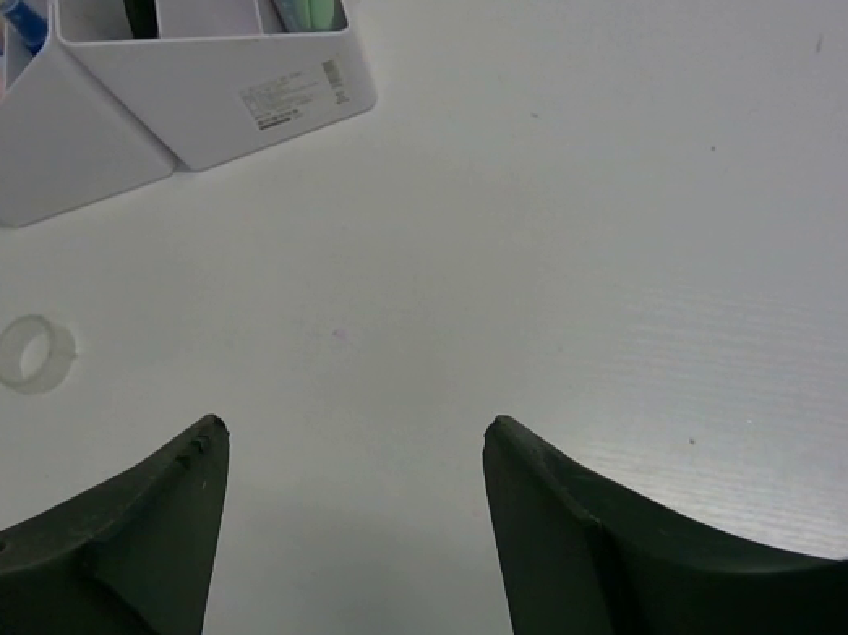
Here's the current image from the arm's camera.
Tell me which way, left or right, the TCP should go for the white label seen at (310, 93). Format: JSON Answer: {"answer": "left"}
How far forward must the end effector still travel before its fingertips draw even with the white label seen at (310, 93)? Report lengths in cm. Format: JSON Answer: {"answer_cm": 29.8}
